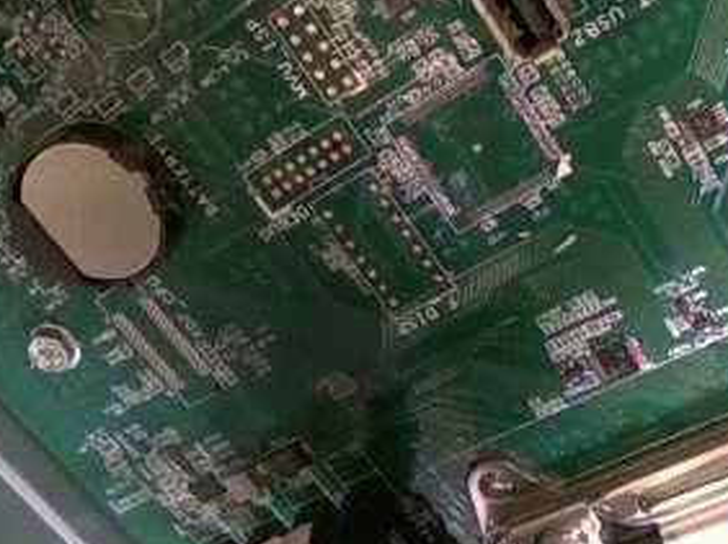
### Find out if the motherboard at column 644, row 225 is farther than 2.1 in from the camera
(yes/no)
Yes

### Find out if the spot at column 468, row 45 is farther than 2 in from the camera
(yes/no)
Yes

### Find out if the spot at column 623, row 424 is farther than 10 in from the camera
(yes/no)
No

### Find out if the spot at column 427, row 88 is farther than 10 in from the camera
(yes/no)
No

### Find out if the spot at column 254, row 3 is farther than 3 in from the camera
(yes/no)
Yes

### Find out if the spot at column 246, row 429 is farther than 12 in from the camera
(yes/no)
No

